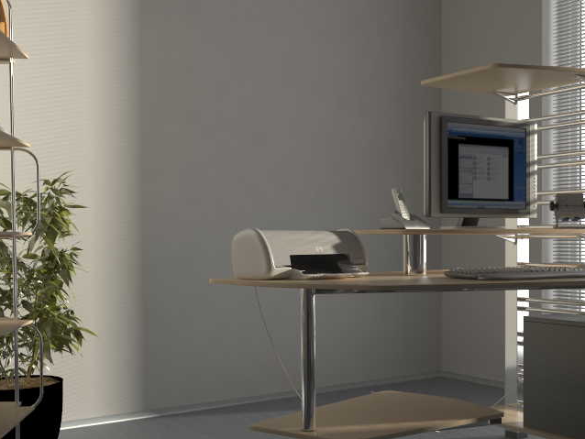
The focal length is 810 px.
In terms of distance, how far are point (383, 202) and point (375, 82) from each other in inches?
27.5

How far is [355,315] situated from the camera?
4.64 meters

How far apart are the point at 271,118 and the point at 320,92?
358mm

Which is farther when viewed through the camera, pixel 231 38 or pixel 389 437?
pixel 231 38

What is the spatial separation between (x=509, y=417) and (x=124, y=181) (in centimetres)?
208

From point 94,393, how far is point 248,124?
61.3 inches

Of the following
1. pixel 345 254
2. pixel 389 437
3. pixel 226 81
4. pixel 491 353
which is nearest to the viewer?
pixel 389 437

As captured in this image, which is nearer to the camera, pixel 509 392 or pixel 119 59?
pixel 509 392

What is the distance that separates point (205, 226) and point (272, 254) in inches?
67.4

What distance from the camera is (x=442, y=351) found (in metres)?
4.99

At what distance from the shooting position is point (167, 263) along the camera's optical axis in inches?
159

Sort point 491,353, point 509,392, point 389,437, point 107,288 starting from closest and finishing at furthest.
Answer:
point 389,437 → point 509,392 → point 107,288 → point 491,353

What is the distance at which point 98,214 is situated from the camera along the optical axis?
12.7 feet

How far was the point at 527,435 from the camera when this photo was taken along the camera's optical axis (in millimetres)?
3381

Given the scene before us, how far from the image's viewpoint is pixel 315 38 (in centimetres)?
454

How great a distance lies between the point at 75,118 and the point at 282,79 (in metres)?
1.15

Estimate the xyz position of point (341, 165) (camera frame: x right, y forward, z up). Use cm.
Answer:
(28, 461, 30)

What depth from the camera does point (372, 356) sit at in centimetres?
470

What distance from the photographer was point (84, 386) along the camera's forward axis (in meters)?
3.81

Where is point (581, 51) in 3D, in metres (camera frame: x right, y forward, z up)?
(1.56, 4.35, 0.91)

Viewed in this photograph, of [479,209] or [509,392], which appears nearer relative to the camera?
[479,209]

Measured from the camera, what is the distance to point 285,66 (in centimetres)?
444

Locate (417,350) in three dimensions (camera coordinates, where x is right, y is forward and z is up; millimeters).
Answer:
(762, 4885, -799)
